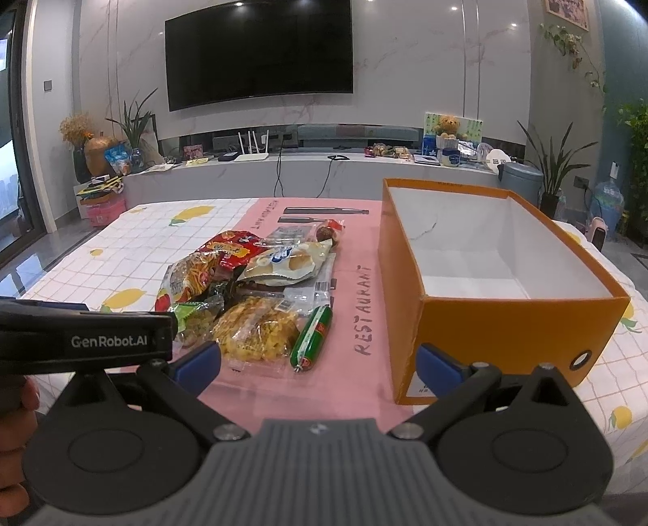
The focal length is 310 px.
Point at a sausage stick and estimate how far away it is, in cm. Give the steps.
Pixel: (312, 339)
Edge pixels: (300, 332), (323, 342)
Apparent span = sqrt((323 - 300)**2 + (342 - 332)**2) = 25 px
Actual span ~ 2.3 cm
Distance from the camera = focal length * actual span / apparent span = 310 * 2.3 / 25 = 28.5 cm
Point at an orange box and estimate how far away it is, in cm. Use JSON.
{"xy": [506, 324], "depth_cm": 17.5}
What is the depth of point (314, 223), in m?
0.555
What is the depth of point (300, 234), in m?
0.459
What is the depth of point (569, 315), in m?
0.167
